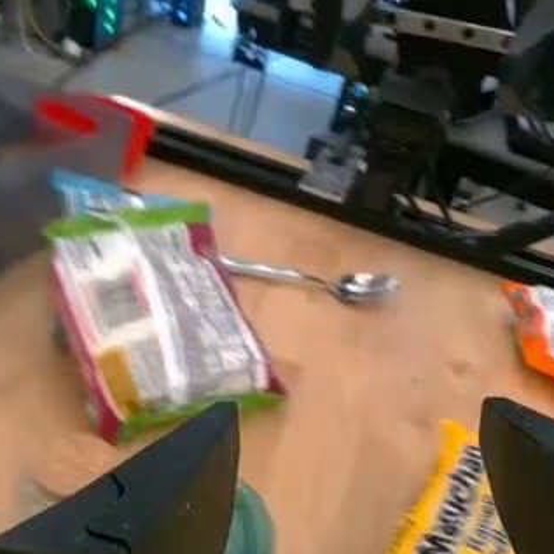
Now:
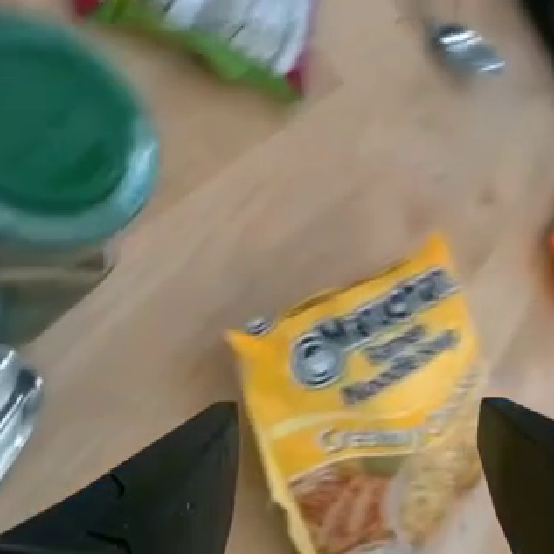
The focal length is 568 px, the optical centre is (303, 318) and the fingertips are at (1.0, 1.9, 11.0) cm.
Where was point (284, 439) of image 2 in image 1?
out of view
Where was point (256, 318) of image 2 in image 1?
out of view
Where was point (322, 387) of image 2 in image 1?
out of view
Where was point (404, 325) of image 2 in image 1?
[476, 504]
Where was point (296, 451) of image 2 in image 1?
out of view
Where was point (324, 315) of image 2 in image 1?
[416, 538]
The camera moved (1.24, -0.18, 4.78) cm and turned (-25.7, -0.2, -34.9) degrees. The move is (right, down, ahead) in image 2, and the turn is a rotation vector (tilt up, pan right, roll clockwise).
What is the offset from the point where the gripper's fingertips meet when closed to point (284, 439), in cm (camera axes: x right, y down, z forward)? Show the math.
Match in image 1: out of view, so can't triangulate
Estimated depth ≈ 20.6 cm
Right of the camera = (x - centre x) × depth / focal length = (284 - 303) × 20.6 / 568 = -0.7 cm
Down from the camera = (y - centre y) × depth / focal length = (439 - 318) × 20.6 / 568 = 4.4 cm
From the fingertips = (right, down, depth) - fingertips = (-0.7, 4.4, 20.6) - (1.0, 1.9, 11.0) = (-1.7, 2.5, 9.6) cm
Would closing now pinch that exact spot? no
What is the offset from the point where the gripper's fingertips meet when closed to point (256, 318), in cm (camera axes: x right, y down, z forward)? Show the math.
Match in image 1: out of view, so can't triangulate
Estimated depth ≈ 24.7 cm
Right of the camera = (x - centre x) × depth / focal length = (256 - 303) × 24.7 / 568 = -2.0 cm
Down from the camera = (y - centre y) × depth / focal length = (318 - 318) × 24.7 / 568 = 0.0 cm
From the fingertips = (right, down, depth) - fingertips = (-2.0, 0.0, 24.7) - (1.0, 1.9, 11.0) = (-3.0, -1.9, 13.7) cm
Would closing now pinch that exact spot? no
